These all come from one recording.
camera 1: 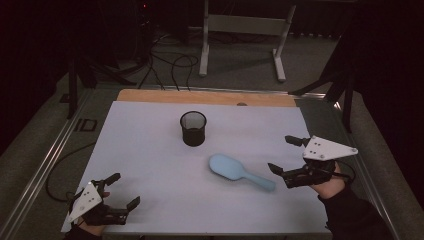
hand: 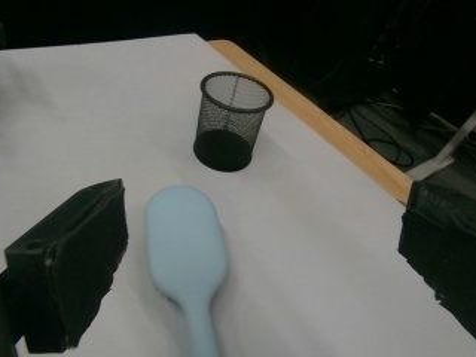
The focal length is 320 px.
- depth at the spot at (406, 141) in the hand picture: 72 in
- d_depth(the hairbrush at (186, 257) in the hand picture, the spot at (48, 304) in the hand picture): 9 in
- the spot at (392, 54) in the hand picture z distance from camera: 75 in
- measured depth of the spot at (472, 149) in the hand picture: 74 in
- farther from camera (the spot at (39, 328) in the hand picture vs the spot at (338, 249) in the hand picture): the spot at (338, 249) in the hand picture
